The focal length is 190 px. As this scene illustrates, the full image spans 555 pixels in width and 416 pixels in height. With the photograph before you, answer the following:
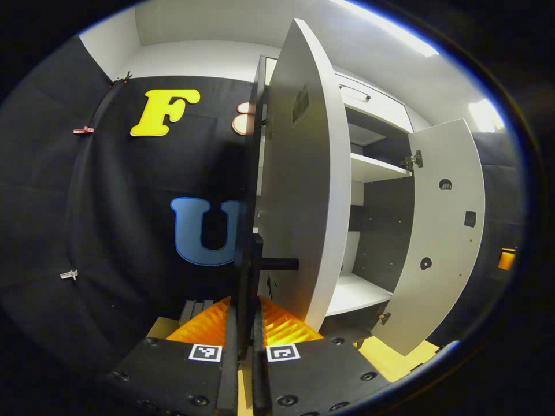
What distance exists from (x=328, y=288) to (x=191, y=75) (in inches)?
42.60

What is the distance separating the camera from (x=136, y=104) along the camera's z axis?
53.2 centimetres

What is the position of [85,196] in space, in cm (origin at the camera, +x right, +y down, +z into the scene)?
(-77.0, -6.1, 44.6)

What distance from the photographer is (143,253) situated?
578 mm

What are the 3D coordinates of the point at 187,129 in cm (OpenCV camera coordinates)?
(-35.6, -37.8, 63.5)

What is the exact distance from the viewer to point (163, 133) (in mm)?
598

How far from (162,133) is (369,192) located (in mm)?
899

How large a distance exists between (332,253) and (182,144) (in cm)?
74.0

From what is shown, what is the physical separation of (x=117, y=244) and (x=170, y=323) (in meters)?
0.479

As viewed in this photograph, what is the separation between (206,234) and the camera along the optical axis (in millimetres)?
671

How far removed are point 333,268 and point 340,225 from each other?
2.9 centimetres

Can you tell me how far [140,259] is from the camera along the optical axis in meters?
0.572

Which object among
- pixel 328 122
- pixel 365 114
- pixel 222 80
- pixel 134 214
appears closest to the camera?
pixel 328 122

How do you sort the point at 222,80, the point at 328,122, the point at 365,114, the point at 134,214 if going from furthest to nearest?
the point at 222,80 > the point at 134,214 > the point at 365,114 > the point at 328,122

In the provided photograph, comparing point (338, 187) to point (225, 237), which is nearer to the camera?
point (338, 187)

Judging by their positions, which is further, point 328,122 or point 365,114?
point 365,114

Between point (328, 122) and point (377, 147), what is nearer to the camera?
point (328, 122)

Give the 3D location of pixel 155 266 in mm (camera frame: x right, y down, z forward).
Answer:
(-484, 274, 599)

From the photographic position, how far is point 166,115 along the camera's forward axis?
1.972ft

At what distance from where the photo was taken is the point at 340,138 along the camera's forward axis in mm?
100

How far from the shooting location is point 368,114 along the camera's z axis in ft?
1.390

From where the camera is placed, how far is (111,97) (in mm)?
459

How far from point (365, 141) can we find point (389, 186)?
0.221 metres
